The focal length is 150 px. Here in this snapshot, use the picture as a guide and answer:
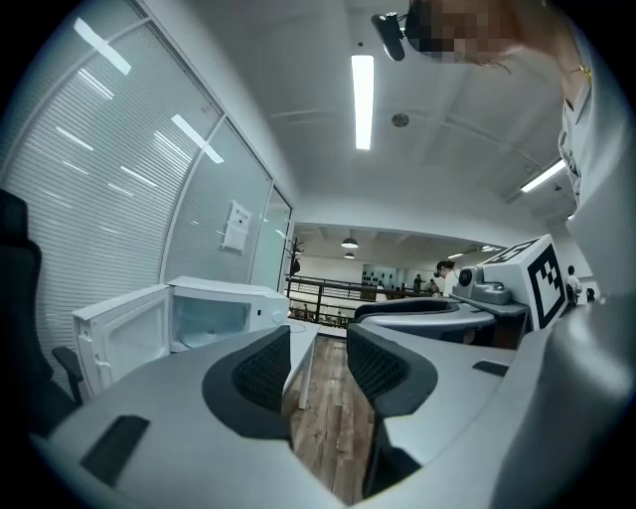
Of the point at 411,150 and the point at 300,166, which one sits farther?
the point at 300,166

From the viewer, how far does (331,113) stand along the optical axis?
5.526 ft

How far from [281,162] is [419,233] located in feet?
8.739

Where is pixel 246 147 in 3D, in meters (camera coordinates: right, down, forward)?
(-0.797, -1.149, 1.361)

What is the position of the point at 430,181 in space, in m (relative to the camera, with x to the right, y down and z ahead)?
(2.298, -1.479, 2.547)

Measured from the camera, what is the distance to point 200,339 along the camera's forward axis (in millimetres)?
447

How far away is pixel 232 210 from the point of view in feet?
4.377

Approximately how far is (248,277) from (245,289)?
124.6 centimetres

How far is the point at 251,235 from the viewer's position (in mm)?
1695

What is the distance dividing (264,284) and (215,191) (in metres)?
1.448

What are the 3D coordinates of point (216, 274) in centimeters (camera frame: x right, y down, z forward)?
(-94.3, 20.3, 120.9)

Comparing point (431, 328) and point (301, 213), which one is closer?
point (431, 328)

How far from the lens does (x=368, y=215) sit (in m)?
2.667

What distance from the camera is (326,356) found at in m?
1.797

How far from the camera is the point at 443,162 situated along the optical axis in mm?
2172

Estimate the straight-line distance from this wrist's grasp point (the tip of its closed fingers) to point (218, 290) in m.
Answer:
0.494

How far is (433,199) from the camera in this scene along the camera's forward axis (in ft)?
8.174

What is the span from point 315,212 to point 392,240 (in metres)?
2.400

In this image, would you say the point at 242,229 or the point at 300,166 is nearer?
the point at 242,229

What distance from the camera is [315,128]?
2055 millimetres

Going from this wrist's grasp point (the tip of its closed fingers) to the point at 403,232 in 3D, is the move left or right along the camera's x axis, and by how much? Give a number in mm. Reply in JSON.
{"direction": "right", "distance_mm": 1534}

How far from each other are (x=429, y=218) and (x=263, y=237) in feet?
9.581

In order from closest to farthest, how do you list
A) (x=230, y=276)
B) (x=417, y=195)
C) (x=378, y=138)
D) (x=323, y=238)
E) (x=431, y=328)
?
(x=431, y=328), (x=230, y=276), (x=378, y=138), (x=417, y=195), (x=323, y=238)

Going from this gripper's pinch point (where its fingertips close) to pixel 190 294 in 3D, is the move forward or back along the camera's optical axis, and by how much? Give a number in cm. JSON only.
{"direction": "forward", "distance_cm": 28.1}

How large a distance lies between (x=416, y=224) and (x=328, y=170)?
2081mm

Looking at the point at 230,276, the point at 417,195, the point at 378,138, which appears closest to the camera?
the point at 230,276

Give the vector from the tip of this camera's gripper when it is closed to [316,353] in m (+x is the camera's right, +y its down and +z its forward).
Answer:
(-0.054, 1.334, 1.738)
